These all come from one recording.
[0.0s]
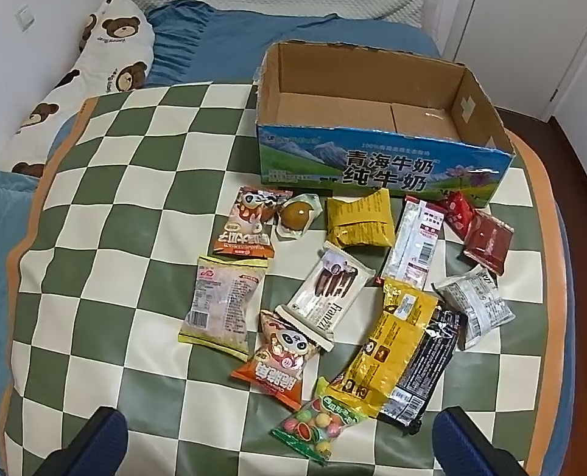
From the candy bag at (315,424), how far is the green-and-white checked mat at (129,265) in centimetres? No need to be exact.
31 cm.
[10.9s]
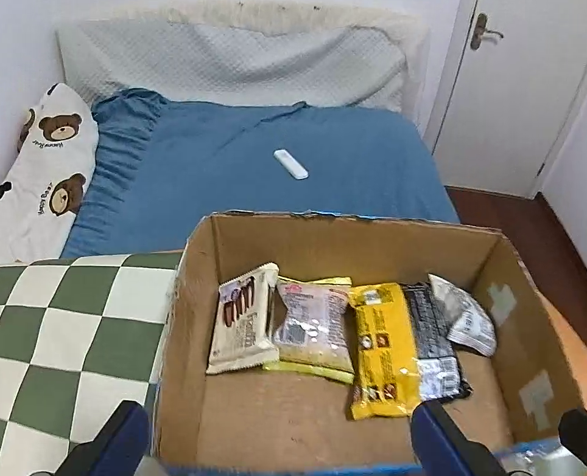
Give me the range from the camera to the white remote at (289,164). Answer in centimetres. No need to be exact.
115 cm.
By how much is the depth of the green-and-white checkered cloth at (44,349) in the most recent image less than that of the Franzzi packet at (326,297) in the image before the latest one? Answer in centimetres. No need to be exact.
12 cm.
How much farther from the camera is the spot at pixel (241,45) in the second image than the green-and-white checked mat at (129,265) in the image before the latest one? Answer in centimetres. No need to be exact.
83 cm.
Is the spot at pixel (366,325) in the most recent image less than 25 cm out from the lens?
No.
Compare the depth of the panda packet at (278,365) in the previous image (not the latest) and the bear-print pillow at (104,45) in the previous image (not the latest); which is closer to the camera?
The panda packet.
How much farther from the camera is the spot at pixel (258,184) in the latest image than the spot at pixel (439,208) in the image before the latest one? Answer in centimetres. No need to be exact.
59 cm.
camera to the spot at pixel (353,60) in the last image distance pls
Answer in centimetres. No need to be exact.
134 cm.
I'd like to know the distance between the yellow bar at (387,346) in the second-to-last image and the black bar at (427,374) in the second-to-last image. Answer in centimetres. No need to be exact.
6 cm.
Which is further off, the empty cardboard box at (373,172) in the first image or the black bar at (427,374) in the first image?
The empty cardboard box.
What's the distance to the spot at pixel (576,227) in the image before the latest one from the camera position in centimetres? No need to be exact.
151 cm.
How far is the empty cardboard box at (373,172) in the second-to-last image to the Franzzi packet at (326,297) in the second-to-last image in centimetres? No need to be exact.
17 cm.
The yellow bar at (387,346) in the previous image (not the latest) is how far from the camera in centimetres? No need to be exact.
41 cm.
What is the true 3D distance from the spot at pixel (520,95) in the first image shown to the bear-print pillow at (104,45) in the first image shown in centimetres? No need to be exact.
217 cm.
